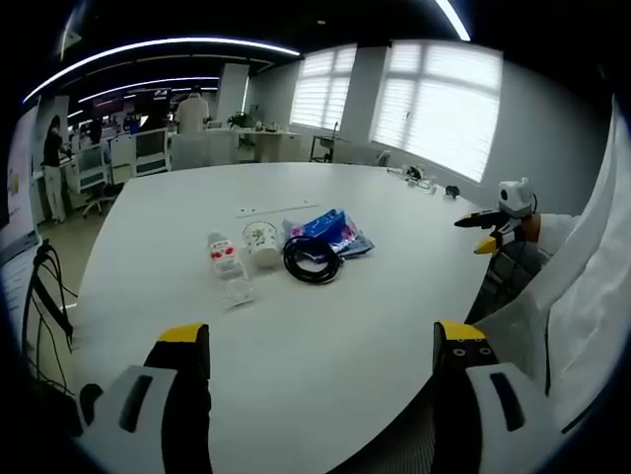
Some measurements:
**Question:** Which is nearer in depth, pixel <490, 199> or pixel <327, 139>? Tell me briefly.
**Answer:** That would be pixel <490, 199>.

**Question:** Which sits further from the lens, pixel <419, 357> or pixel <448, 284>? Tell me briefly.
**Answer:** I'd go with pixel <448, 284>.

**Question:** At what distance from the camera does pixel <366, 229> appear? Tell me briefly.
**Answer:** It's 62.9 cm away.

**Question:** What's the as-the-crow-flies distance from pixel <419, 357> to pixel <366, 229>? Tell me briefly.
**Answer:** Best guess: 42.2 cm.

**Question:** Depth to pixel <474, 140>, please. Tell me briefly.
**Answer:** It's roughly 170.6 cm from the lens.

**Question:** What's the z-distance of pixel <331, 180> from the camera? Tell me briefly.
**Answer:** The camera is 104.6 cm from pixel <331, 180>.

